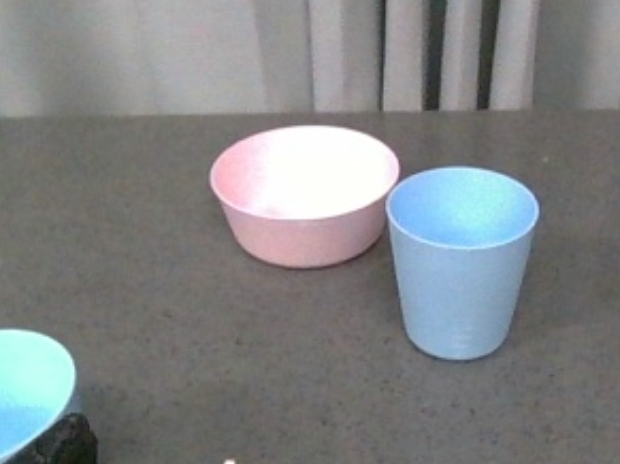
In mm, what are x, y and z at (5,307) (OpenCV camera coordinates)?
(-179, 45, 515)

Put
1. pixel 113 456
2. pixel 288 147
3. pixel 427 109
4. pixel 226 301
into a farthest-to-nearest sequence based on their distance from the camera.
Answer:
pixel 427 109 > pixel 288 147 > pixel 226 301 > pixel 113 456

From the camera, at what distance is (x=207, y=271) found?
0.532 m

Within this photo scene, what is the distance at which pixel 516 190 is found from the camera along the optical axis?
1.446 ft

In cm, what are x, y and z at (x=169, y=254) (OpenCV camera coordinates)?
(-8.9, 1.4, 55.1)

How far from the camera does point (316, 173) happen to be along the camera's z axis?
0.601 m

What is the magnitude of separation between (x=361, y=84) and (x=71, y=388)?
1.418 ft

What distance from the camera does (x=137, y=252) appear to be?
1.824 feet

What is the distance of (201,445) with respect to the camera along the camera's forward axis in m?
0.410

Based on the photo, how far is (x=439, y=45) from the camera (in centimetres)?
70.1

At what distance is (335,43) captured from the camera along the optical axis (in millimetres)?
681

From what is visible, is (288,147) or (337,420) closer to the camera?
(337,420)

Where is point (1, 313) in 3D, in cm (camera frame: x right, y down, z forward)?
(-18.0, 4.8, 50.9)

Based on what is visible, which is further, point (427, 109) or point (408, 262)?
point (427, 109)

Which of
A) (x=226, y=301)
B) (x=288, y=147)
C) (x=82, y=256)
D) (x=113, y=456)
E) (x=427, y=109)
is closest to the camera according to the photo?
(x=113, y=456)

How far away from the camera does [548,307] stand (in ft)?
1.583

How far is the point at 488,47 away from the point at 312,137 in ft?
0.647

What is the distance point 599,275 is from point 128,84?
0.431 meters

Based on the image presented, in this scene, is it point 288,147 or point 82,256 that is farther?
point 288,147

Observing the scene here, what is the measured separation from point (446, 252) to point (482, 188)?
71 mm

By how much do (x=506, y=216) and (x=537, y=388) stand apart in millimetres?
92

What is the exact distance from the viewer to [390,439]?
40.5cm

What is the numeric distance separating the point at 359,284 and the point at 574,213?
16.5cm
